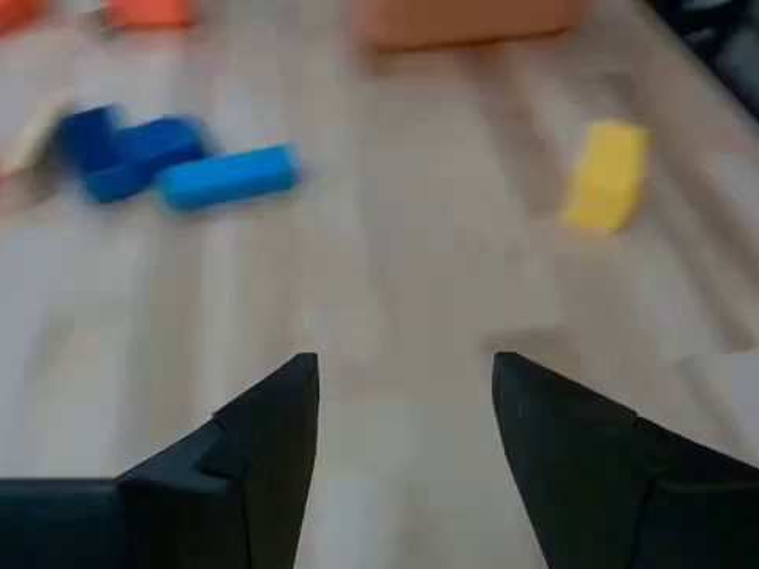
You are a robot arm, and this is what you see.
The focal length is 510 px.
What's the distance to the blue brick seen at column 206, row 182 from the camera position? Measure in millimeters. Depth: 298 millimeters.
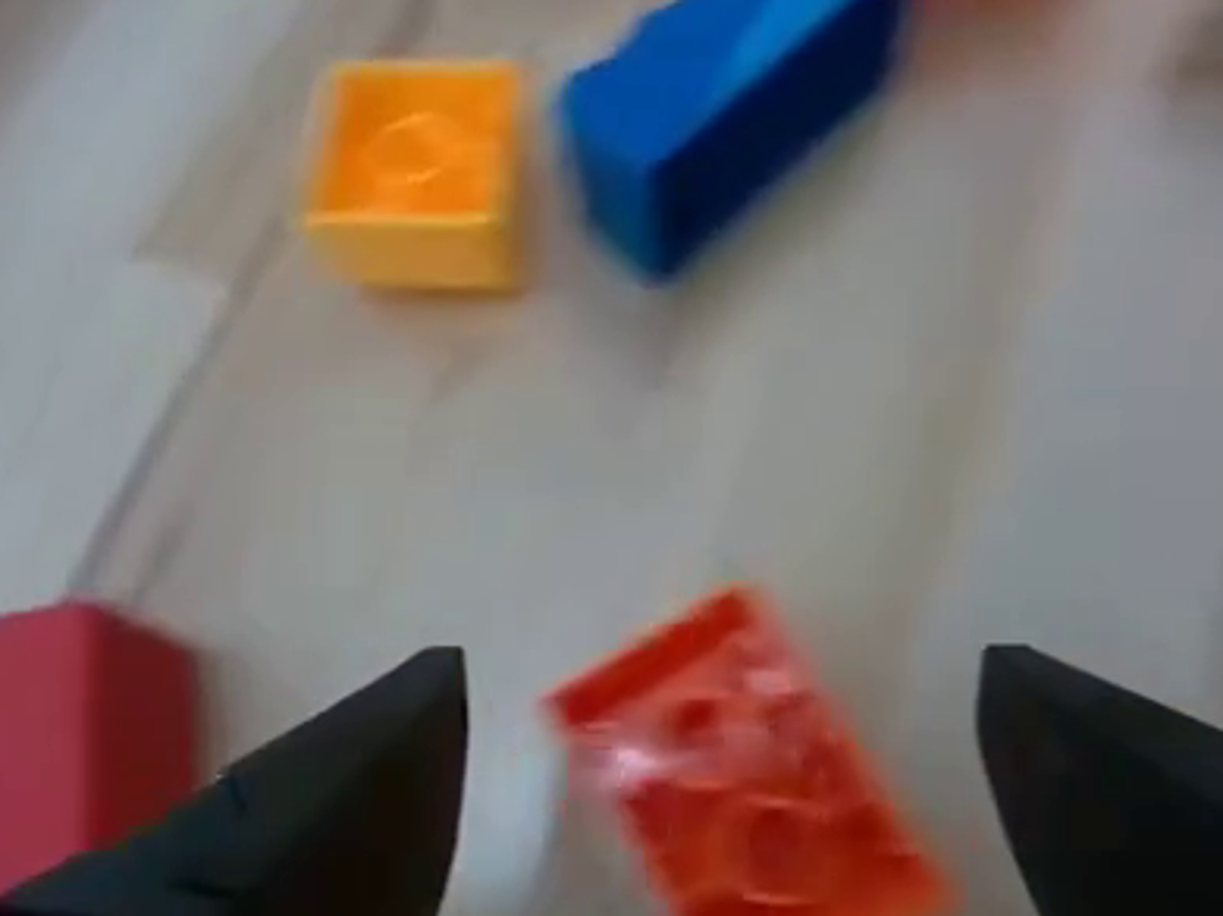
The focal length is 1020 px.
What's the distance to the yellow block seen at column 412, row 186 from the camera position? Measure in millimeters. Depth: 165 millimeters.
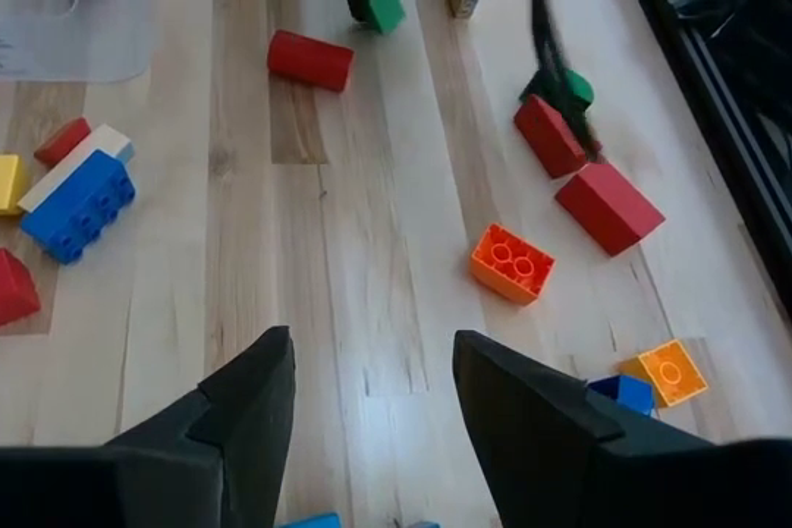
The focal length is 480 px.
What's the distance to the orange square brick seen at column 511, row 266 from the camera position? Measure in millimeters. Depth: 303 millimeters.
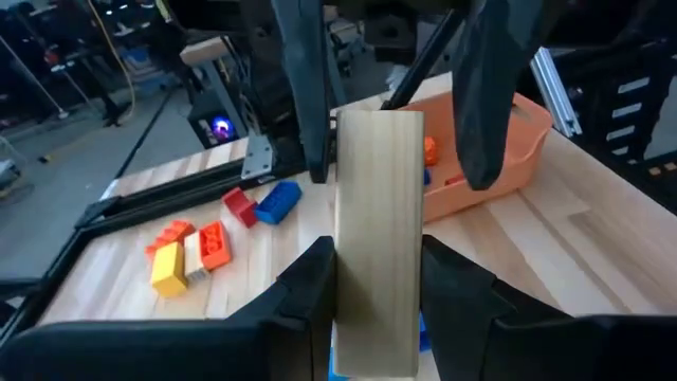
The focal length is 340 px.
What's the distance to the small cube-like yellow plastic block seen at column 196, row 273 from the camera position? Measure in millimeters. Depth: 417 millimeters.
